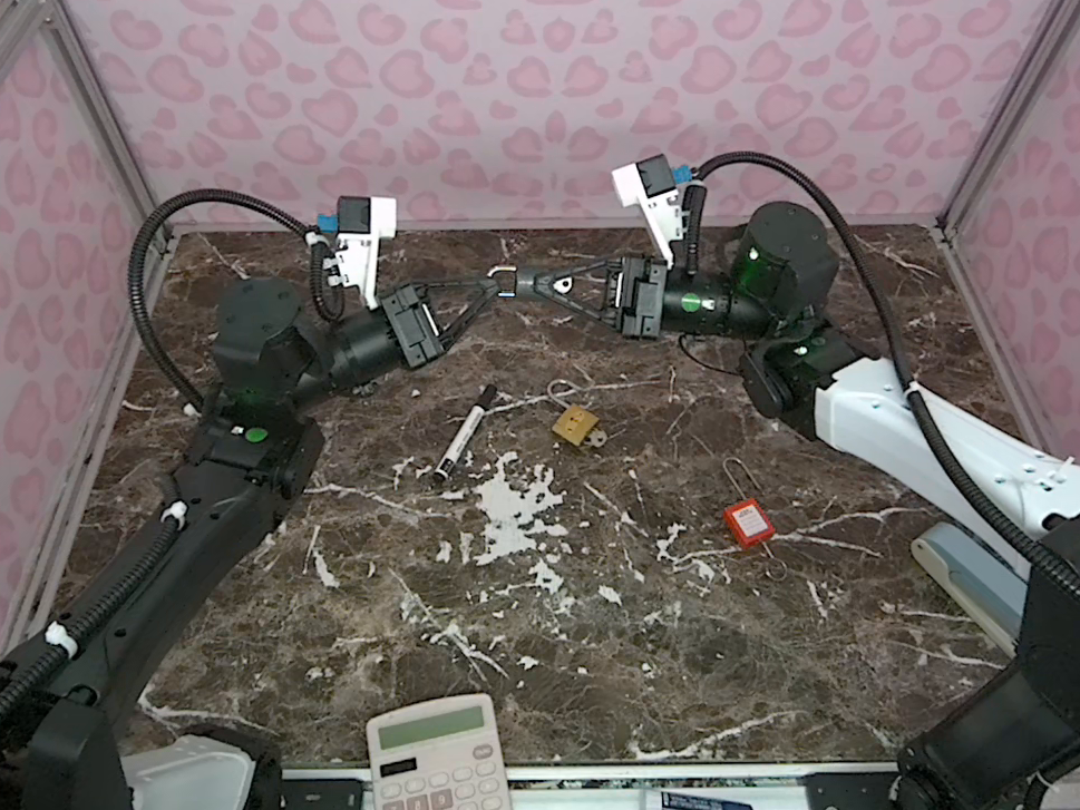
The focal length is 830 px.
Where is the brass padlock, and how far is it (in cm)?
(576, 423), 100.1 cm
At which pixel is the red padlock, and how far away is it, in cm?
(748, 521), 91.9 cm
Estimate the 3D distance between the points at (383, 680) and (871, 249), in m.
0.871
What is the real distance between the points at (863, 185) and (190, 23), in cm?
94.3
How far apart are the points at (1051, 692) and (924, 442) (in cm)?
15.3
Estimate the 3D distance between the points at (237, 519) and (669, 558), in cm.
52.3
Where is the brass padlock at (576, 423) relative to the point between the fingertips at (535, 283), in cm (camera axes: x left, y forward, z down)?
-5.8, 30.4, 16.4
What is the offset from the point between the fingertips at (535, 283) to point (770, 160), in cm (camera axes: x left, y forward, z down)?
-20.2, 1.7, -10.5
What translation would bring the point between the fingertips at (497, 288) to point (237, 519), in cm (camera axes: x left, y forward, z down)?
16.7, -15.4, 15.3
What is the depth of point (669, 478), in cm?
96.9
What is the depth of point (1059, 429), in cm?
105.0
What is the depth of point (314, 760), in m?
0.786
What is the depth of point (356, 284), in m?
0.668
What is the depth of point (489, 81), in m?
1.083
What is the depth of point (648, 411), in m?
1.026
